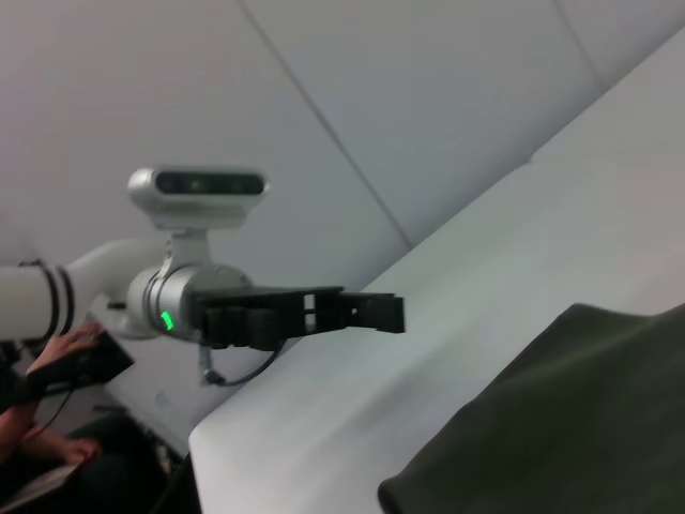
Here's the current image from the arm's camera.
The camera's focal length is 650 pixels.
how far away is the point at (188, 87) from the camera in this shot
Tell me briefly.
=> Around 83.8 cm.
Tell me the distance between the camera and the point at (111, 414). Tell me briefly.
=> The depth is 188.3 cm.
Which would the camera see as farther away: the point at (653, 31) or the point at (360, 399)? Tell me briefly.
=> The point at (653, 31), I'd say.
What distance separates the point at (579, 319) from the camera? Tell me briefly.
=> It's roughly 47.0 cm from the lens.
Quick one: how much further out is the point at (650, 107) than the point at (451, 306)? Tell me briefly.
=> Roughly 13.4 cm farther from the camera.
